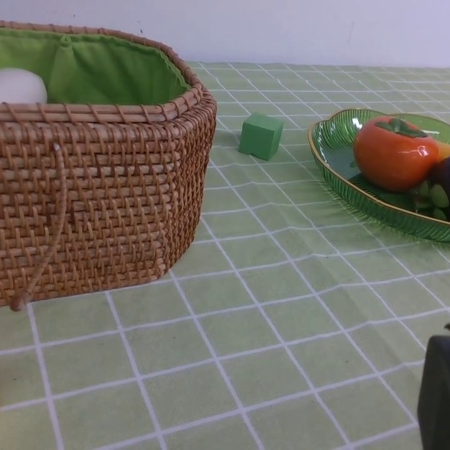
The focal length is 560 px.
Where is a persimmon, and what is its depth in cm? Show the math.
Pixel: (397, 152)
Edges: (358, 131), (426, 176)
Apparent size = √((426 − 358)² + (176 − 131)²) = 82 px
Real size ≈ 8.1 cm
Depth = focal length × real size ÷ apparent size = 560 × 8.1 ÷ 82 = 55.3 cm
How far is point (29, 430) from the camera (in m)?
0.286
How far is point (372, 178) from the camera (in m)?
0.546
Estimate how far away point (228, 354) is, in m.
0.350
